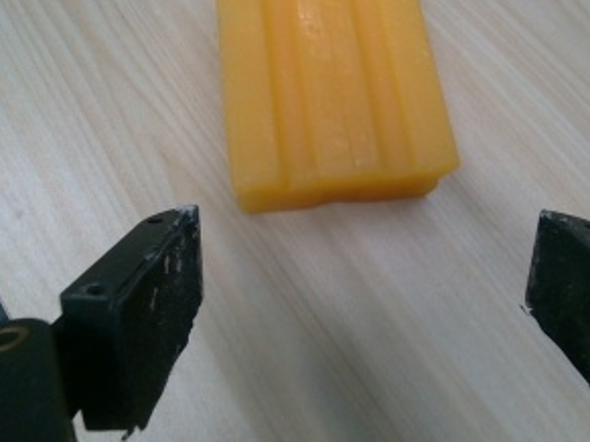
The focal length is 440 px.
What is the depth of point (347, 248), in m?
0.158
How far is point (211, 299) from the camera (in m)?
0.149
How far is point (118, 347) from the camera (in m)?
0.064
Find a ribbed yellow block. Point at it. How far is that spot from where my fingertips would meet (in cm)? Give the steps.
Where the fingertips would meet: pixel (356, 224), depth ~ 11.2 cm
Ribbed yellow block: pixel (339, 126), depth ~ 13.7 cm
Forward = object depth - fingertip depth = 13.7 - 11.2 = 2.5 cm
Right of the fingertips ~ -0.3 cm
Down from the fingertips ~ -2.9 cm
Distance = sqrt(forward**2 + right**2 + down**2) = sqrt(2.5**2 + (-0.3)**2 + (-2.9)**2) = 3.8 cm
